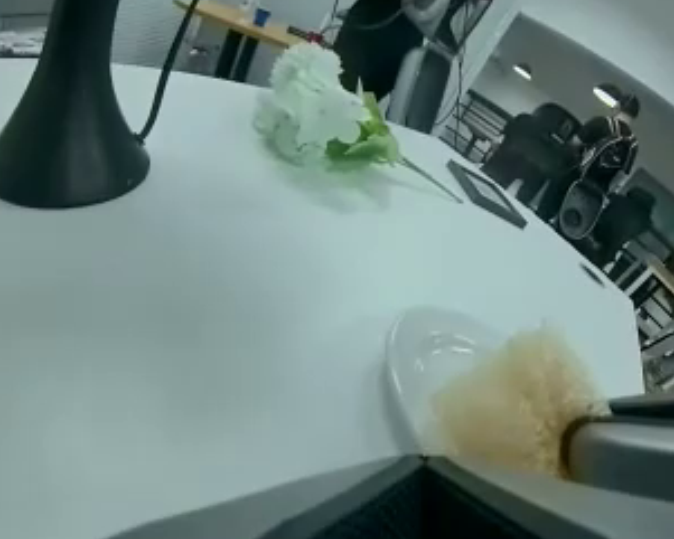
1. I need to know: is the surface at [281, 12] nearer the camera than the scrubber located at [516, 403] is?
No
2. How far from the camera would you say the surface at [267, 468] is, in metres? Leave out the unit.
0.099
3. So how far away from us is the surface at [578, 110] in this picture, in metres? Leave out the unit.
2.811
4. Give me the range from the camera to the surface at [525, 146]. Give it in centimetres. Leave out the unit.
166.4
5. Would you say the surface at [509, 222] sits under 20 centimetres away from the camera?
No
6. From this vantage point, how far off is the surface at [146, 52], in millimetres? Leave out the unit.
1601
